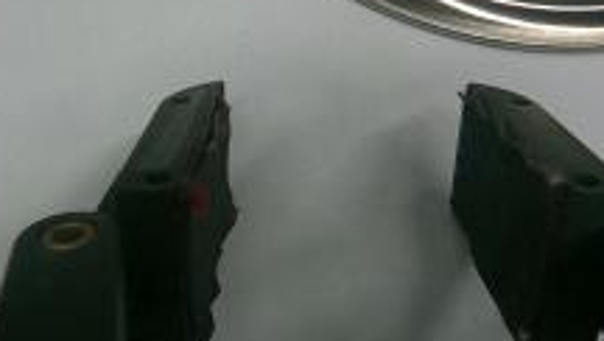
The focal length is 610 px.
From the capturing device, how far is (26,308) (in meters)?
0.05

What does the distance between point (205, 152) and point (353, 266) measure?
0.04m

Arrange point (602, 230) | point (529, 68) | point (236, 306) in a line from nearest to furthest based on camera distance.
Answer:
point (602, 230) → point (236, 306) → point (529, 68)

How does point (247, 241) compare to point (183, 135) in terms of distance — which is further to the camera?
point (247, 241)

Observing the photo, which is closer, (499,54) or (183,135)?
(183,135)

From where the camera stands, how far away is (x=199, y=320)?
0.236 ft

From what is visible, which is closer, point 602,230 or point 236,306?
point 602,230

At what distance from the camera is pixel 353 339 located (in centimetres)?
10.1

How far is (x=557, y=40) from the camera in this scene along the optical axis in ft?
0.41

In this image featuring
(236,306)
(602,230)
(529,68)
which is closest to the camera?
(602,230)

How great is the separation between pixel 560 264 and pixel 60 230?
5.2cm

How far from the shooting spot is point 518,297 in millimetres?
71

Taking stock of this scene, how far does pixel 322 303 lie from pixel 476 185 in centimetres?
3.4

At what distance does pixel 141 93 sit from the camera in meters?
0.12

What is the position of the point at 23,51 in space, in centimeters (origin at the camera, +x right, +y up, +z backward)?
(-5.8, 2.5, -12.3)

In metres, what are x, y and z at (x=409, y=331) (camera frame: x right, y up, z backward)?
(0.017, -0.026, -0.102)

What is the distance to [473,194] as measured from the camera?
0.09m

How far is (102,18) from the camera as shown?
0.417ft

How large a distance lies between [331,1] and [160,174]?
0.08 metres

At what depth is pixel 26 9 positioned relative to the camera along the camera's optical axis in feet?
0.42

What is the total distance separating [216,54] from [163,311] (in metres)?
0.07

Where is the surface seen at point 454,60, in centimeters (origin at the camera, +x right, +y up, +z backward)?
(3.2, 2.3, -12.5)

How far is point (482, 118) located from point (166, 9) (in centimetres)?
7.7
